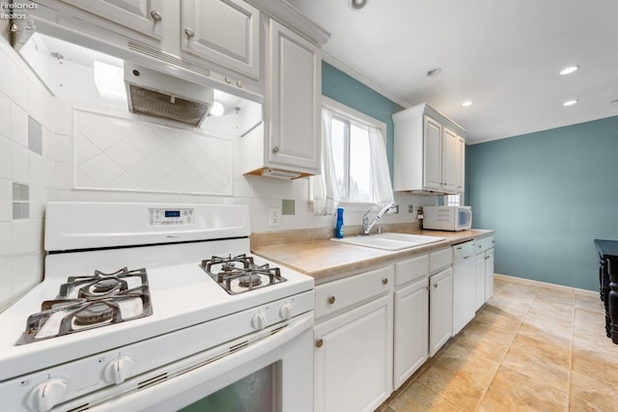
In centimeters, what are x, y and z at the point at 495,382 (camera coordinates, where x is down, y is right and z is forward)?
(118, 125, 158)

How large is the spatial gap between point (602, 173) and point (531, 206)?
2.61 ft

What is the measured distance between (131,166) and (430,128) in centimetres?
253

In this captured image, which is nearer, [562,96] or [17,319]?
[17,319]

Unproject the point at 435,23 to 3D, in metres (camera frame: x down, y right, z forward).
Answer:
(-1.19, 0.83, 1.54)

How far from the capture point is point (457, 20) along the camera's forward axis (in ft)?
4.99

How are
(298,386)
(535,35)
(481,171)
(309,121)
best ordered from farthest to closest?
1. (481,171)
2. (535,35)
3. (309,121)
4. (298,386)

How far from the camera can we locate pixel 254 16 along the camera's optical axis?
44.0 inches

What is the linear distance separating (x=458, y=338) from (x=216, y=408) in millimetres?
2221

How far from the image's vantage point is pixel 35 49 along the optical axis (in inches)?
32.0

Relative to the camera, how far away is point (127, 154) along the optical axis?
3.53 feet

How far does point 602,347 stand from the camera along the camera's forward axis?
1.96m

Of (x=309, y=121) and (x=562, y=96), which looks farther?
(x=562, y=96)

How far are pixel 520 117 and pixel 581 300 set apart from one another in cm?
246

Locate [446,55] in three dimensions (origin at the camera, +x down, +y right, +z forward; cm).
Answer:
(-119, 108, 186)

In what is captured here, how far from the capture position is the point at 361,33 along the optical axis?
1.64 meters

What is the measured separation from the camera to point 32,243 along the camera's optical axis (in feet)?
2.65

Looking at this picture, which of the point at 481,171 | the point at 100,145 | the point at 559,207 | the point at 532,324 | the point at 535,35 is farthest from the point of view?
the point at 481,171

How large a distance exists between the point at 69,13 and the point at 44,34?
10 cm

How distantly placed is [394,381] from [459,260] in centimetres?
114

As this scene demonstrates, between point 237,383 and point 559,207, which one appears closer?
point 237,383

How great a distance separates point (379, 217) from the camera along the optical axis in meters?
2.05

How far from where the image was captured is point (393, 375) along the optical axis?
1345mm
